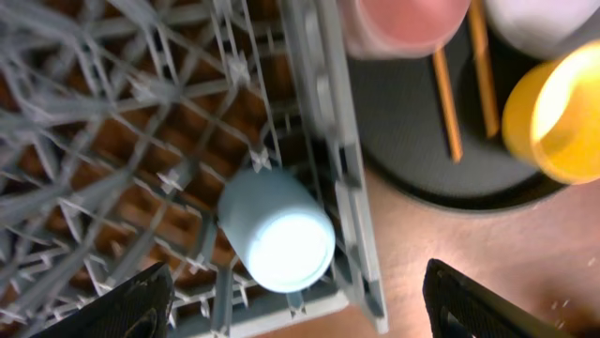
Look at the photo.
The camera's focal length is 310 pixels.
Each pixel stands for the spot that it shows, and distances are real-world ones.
Euclidean distance pixel x=195, y=306 to pixel x=325, y=160 ... 182 mm
measured depth of pixel x=348, y=90 ... 174 mm
pixel x=261, y=242 depth ... 174 mm
line length pixel x=442, y=154 to pixel x=58, y=180 ... 336 mm
